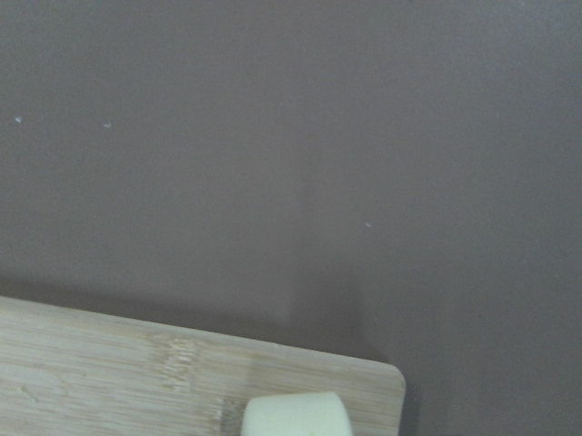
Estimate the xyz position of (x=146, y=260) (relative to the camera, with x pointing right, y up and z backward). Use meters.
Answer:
(-0.059, -0.016, -0.173)

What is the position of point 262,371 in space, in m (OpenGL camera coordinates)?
(-0.011, -0.056, -0.157)

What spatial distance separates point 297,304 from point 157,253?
0.06 meters

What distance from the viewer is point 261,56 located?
0.586 feet

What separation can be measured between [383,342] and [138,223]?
0.368ft

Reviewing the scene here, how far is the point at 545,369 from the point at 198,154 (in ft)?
0.56

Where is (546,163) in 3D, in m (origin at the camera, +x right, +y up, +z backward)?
(0.110, 0.025, -0.182)

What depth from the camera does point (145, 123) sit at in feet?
0.58

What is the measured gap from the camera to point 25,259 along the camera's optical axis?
0.17 metres

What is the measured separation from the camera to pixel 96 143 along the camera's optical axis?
6.87 inches

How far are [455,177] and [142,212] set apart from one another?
132 millimetres

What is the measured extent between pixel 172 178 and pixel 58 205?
0.05m

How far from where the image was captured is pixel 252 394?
157 mm

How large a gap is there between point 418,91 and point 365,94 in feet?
0.08

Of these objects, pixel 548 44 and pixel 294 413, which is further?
pixel 548 44

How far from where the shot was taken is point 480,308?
0.585 feet

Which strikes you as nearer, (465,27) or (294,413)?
(294,413)

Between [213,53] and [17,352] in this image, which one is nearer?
[17,352]

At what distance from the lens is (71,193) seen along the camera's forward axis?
173 mm

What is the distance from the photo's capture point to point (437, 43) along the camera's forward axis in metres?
0.18

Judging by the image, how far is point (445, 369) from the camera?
17.6 centimetres
